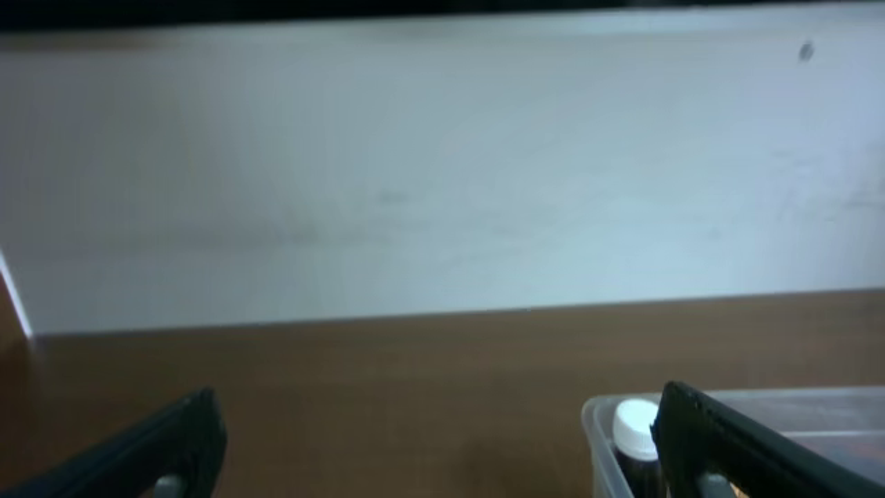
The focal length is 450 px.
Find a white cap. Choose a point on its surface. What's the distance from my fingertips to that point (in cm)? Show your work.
Where the fingertips would meet: pixel (439, 409), depth: about 9.5 cm
White cap: pixel (638, 410), depth: about 26.5 cm
Ahead = object depth - fingertip depth = 26.5 - 9.5 = 17.0 cm
Right of the fingertips: about 11.6 cm
Down from the fingertips: about 6.1 cm
Total distance = sqrt(ahead^2 + right^2 + down^2) = sqrt(17.0^2 + 11.6^2 + 6.1^2) = 21.5 cm
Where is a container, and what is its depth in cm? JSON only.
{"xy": [831, 419], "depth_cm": 30.2}
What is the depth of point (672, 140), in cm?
59.4
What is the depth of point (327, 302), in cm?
64.1
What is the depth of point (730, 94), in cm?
57.9
